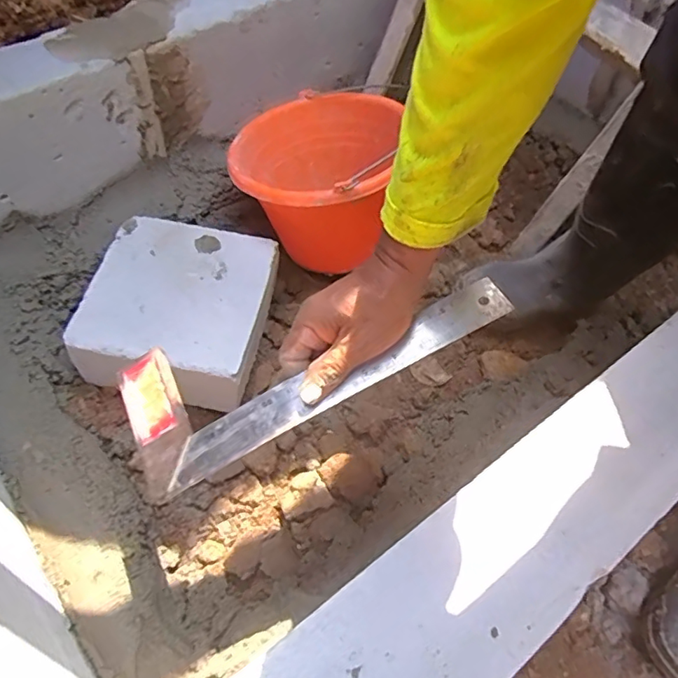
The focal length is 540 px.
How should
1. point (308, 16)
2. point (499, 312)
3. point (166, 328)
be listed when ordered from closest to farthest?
point (499, 312)
point (166, 328)
point (308, 16)

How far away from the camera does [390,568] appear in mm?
354

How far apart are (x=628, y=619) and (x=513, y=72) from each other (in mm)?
545

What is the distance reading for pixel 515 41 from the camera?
0.954 ft

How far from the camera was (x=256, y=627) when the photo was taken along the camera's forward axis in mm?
511

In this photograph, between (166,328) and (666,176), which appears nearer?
(666,176)

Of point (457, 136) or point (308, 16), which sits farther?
point (308, 16)

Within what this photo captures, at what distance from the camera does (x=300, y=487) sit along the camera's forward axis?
601 millimetres

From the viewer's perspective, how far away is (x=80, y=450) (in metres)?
0.586

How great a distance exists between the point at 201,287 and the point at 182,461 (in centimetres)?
27.3

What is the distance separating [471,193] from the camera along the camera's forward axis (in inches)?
14.26

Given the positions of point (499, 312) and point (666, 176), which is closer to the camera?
point (499, 312)

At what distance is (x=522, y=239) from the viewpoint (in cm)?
80.9

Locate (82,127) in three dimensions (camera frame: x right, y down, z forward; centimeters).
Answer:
(-31.5, -26.0, 66.8)

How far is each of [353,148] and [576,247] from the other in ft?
1.140

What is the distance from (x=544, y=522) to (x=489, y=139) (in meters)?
0.258

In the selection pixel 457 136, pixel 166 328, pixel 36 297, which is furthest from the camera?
pixel 36 297

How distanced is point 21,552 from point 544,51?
1.821 feet

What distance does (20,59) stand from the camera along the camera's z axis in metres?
0.625

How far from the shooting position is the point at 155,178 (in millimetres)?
772

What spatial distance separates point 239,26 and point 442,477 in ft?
2.067

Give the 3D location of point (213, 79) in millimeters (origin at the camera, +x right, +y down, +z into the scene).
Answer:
(-173, -360, 751)

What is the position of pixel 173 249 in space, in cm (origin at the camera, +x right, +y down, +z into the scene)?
(-20.1, -10.8, 65.8)
